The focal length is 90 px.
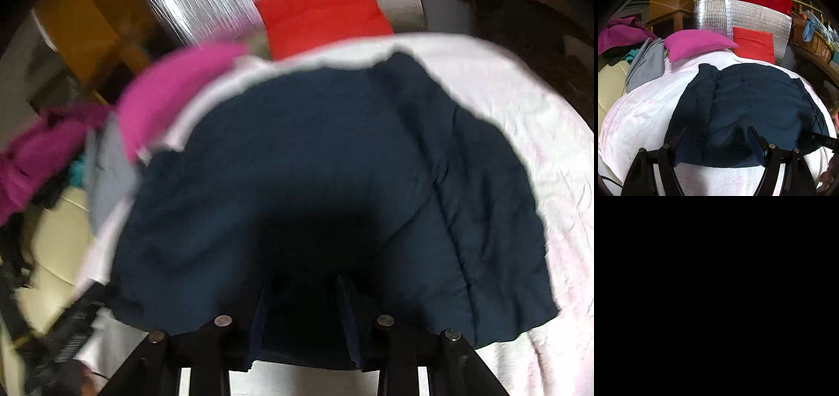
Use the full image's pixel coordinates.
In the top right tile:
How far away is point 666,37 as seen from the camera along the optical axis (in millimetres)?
622

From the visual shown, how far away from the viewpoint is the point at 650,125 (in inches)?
8.11

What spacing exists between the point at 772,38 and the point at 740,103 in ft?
3.26

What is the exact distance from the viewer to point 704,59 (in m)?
0.49

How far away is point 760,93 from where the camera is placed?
204mm

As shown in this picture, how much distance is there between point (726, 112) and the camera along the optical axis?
0.559 ft

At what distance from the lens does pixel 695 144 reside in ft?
0.44

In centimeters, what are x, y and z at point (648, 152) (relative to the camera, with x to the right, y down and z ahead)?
(-6.7, 4.7, 6.0)

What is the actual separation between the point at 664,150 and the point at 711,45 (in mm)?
506

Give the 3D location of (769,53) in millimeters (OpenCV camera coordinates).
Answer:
(470, -454, 657)

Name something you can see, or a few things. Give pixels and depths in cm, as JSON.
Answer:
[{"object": "magenta pillow", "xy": [694, 42], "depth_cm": 38.5}, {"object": "navy garment", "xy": [748, 108], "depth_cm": 17.3}, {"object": "red cushion", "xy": [754, 43], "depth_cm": 65.8}]

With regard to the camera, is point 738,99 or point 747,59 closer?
point 738,99

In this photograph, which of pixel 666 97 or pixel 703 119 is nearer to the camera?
pixel 703 119

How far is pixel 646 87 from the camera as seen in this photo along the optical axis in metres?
0.35

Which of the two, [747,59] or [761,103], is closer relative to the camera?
[761,103]

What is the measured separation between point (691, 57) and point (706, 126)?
0.47m

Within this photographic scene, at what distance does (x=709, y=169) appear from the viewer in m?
0.15

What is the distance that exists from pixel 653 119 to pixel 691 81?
0.534 feet
